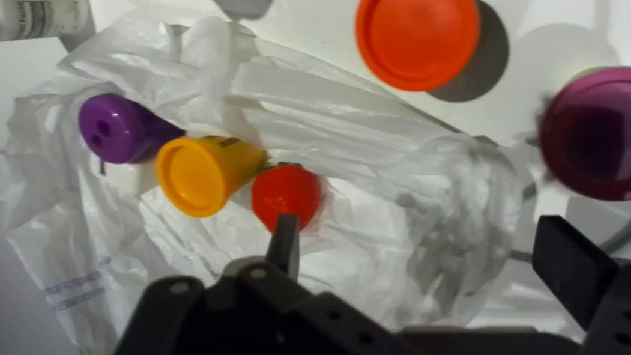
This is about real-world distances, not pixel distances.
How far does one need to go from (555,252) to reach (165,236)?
0.307 meters

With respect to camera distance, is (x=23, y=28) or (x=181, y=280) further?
(x=23, y=28)

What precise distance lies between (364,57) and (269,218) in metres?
0.119

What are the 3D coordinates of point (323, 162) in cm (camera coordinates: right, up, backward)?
(0.5, 1.0, -27.7)

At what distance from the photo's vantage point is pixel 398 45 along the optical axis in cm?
18.5

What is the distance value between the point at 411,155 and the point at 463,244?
0.051 meters

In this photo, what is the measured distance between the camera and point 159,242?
37.1 centimetres

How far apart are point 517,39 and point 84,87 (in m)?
0.297

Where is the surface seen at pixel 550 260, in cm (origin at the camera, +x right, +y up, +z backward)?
(7.9, -2.8, -14.6)

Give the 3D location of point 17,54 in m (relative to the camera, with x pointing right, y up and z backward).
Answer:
(-0.257, 0.107, -0.392)

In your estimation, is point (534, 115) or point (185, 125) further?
point (185, 125)

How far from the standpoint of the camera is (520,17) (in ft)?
0.673

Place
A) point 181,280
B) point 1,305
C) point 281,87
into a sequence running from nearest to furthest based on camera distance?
point 181,280, point 281,87, point 1,305

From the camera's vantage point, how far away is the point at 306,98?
242mm

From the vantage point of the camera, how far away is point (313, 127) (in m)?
0.245

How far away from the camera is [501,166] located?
23.2 cm

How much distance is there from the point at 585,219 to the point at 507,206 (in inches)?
1.64

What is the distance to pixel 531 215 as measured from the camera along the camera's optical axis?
23.9 cm

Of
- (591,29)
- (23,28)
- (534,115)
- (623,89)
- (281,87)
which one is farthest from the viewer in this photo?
(23,28)

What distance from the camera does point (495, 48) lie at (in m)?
0.215

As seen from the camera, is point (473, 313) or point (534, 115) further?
point (473, 313)

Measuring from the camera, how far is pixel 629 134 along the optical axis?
0.158 m

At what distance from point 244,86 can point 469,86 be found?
12.1 centimetres
